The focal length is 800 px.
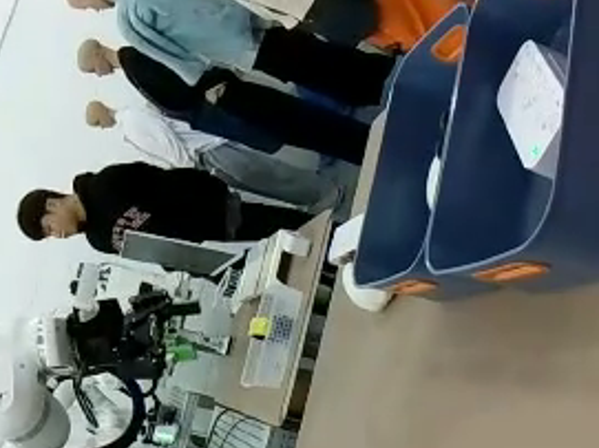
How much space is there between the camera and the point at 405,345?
3.010 feet

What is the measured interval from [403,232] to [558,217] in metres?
0.39

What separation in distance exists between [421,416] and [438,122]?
33.3cm

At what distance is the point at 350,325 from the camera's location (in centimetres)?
114.5

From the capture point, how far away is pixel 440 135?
90.9cm

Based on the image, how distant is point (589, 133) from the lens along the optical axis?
19.95 inches

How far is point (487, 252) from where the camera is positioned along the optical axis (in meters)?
0.68

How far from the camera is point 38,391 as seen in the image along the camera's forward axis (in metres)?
1.00

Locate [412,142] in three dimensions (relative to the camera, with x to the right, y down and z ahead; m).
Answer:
(0.129, -0.094, 0.903)

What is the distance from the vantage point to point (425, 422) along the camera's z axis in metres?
0.80

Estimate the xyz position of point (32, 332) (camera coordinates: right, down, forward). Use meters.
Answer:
(-0.358, 0.143, 1.023)

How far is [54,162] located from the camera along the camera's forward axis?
4.53 metres

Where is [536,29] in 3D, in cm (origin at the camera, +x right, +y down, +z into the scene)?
(22.6, -18.6, 72.5)

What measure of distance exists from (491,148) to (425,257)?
0.11m

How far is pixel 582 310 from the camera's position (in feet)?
1.92
